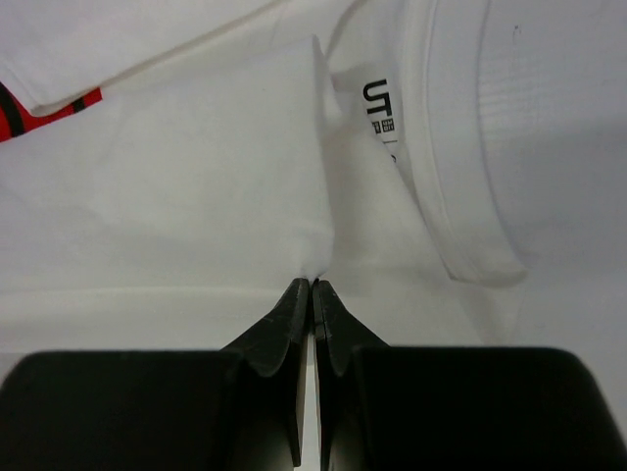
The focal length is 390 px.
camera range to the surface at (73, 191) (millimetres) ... 169
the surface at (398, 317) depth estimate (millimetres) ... 180
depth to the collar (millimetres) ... 163
